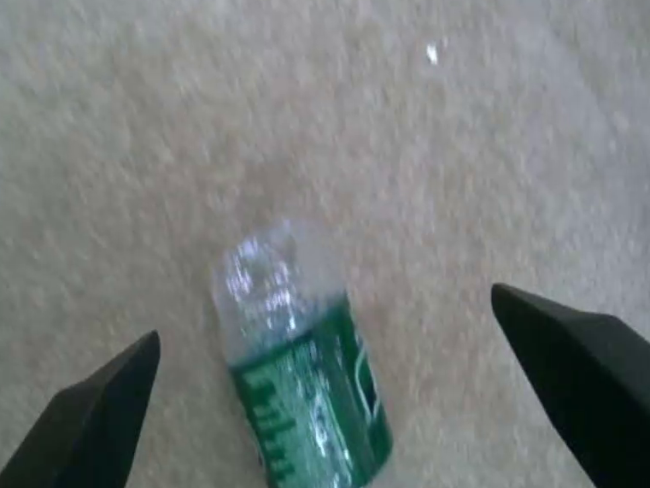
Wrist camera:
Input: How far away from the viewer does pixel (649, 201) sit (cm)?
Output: 38.1 cm
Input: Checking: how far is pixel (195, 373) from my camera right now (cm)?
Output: 18.6 cm
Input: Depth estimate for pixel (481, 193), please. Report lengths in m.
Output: 0.291 m
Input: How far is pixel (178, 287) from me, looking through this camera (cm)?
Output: 19.0 cm
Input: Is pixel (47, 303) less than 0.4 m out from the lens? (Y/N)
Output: Y
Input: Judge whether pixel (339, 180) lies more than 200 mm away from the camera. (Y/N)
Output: Y
